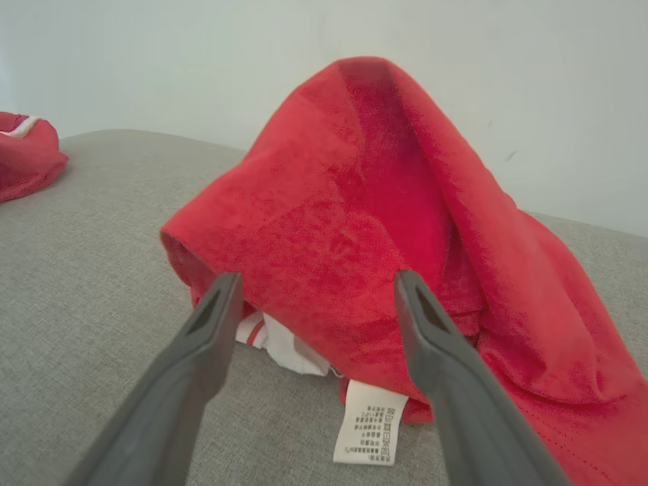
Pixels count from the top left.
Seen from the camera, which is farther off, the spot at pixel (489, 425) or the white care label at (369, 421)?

The white care label at (369, 421)

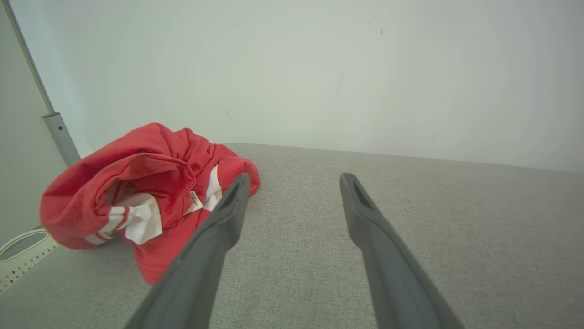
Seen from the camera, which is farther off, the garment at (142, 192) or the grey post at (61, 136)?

The grey post

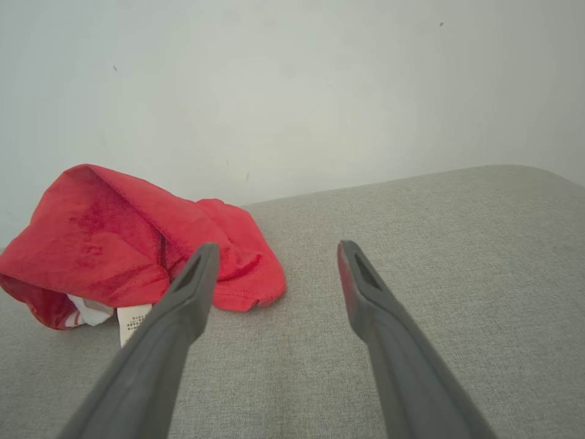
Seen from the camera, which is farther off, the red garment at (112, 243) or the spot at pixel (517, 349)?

The red garment at (112, 243)

